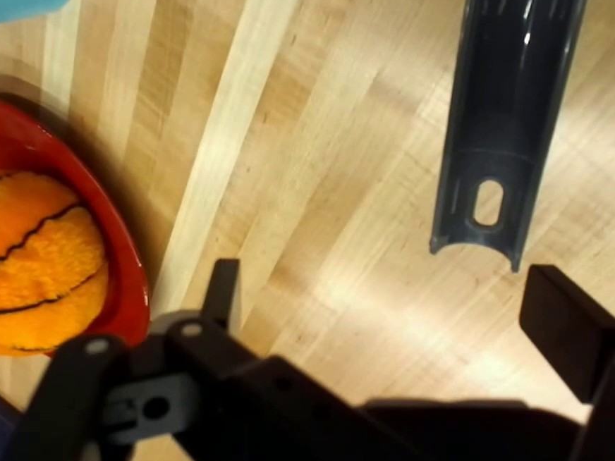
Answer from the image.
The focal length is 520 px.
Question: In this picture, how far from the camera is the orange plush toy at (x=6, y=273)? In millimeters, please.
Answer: I'd estimate 326 mm.

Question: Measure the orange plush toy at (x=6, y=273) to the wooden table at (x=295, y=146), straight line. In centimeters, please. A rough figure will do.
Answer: About 20 cm, straight-line.

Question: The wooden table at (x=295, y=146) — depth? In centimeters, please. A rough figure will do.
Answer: Roughly 29 cm.

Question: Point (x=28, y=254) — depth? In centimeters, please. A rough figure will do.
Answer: Roughly 33 cm.

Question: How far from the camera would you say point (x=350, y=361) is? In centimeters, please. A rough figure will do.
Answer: I'd estimate 36 cm.

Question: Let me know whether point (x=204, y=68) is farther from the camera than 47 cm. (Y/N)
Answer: N

